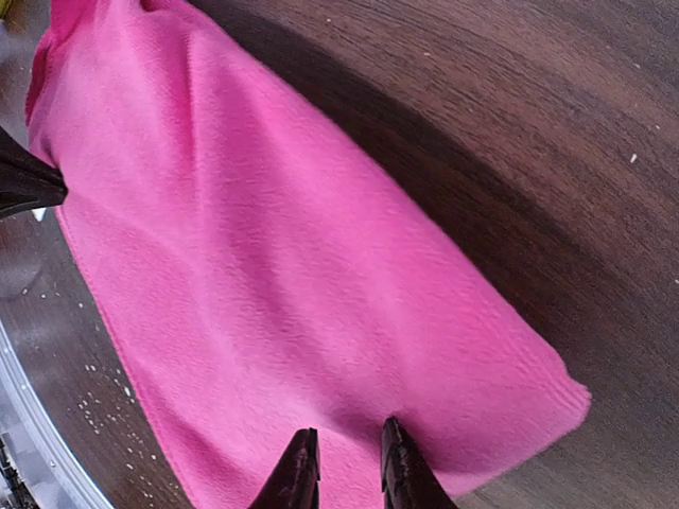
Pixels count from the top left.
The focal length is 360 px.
Input: What's nearer the camera in this picture, pixel (x=584, y=76) or pixel (x=256, y=473)?
Output: pixel (x=584, y=76)
Input: nearer the camera? pixel (x=103, y=292) or pixel (x=627, y=224)
Output: pixel (x=627, y=224)
Input: How much distance separates the camera from pixel (x=260, y=339), in mm? Roughly is fine. Number only.
Output: 104
Input: Distance of pixel (x=370, y=334) from camera < 48 millimeters? (Y/N)
Output: N.
Input: Can you tell how far pixel (x=76, y=488) is from the camera, in mm? Roughly is fine. Number only.
Output: 256
